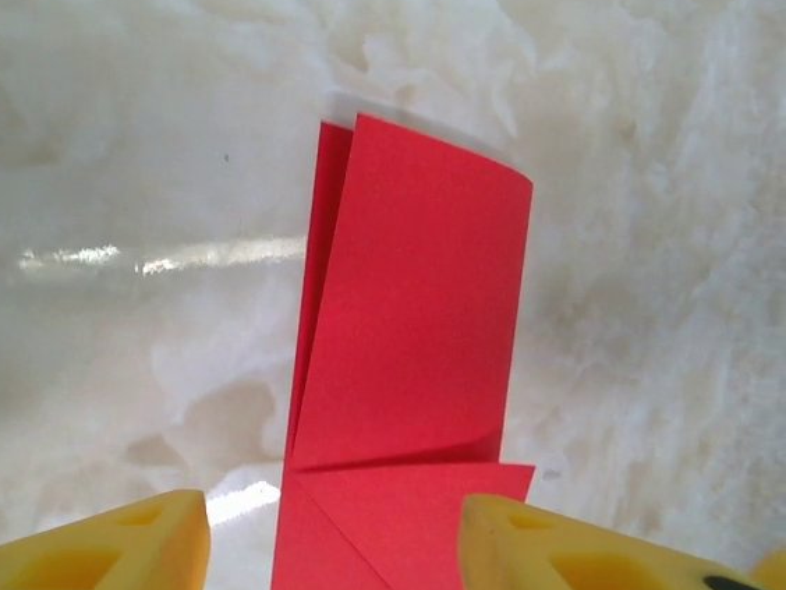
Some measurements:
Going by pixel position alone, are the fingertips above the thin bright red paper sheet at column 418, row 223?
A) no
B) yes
A)
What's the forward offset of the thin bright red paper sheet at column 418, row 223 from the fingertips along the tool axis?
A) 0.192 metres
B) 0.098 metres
B)
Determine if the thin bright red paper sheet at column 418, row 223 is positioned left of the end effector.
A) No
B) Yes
A)
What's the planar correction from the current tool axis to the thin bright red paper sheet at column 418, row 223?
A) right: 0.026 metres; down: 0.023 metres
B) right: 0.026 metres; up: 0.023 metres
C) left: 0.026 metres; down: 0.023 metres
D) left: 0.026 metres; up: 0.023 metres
B)
